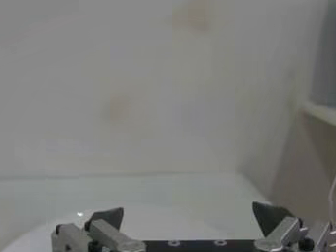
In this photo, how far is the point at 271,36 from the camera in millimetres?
647

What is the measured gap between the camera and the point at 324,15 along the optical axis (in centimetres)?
65.6

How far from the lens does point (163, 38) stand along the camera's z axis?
0.611 metres

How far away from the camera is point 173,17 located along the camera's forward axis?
1.985 feet

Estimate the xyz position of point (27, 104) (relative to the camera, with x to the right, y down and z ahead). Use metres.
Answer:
(-0.260, -0.039, 0.601)

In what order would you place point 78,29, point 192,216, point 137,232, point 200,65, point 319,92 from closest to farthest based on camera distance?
point 137,232 → point 192,216 → point 78,29 → point 200,65 → point 319,92

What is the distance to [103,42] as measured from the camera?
0.594 meters

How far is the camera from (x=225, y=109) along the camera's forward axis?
669 mm

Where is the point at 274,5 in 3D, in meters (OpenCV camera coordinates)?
(0.209, -0.236, 0.631)

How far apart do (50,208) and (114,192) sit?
0.379ft

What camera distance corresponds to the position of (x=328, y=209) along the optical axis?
0.779 m

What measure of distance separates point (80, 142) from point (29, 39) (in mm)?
208

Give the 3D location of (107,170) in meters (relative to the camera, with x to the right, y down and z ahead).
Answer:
(-0.123, 0.092, 0.658)

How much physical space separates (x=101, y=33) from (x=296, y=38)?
0.390 meters

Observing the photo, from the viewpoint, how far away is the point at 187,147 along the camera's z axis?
0.675m

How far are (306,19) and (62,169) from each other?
22.68 inches

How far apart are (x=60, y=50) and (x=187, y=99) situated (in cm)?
25.5

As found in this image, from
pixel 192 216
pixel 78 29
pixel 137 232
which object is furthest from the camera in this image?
pixel 78 29

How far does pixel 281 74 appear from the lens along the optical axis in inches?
26.45

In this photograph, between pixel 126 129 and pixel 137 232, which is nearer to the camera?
pixel 137 232

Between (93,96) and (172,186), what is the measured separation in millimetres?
229

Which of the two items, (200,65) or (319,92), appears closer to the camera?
(200,65)

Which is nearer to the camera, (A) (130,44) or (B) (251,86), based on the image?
(A) (130,44)
